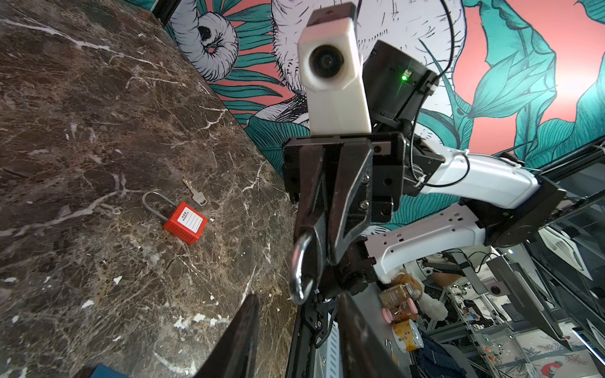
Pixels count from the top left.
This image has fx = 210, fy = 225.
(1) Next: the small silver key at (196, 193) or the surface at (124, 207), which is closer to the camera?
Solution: the surface at (124, 207)
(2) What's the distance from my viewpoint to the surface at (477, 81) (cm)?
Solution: 55.1cm
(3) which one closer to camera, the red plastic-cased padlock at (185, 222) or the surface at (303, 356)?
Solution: the red plastic-cased padlock at (185, 222)
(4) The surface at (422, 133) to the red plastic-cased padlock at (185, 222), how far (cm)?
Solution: 64.4cm
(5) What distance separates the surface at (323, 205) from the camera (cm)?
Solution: 13.2cm
